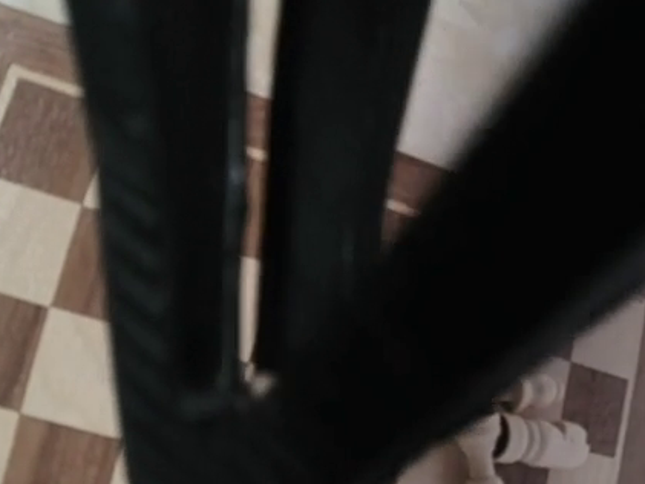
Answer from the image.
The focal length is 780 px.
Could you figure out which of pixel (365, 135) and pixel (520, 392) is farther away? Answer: pixel (520, 392)
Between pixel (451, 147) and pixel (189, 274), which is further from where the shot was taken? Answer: pixel (451, 147)
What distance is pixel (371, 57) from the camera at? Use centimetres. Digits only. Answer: 7.6
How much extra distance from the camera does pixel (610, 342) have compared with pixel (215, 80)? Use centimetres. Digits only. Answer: 22.1
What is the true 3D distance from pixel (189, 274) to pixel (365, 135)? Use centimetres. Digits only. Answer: 2.4
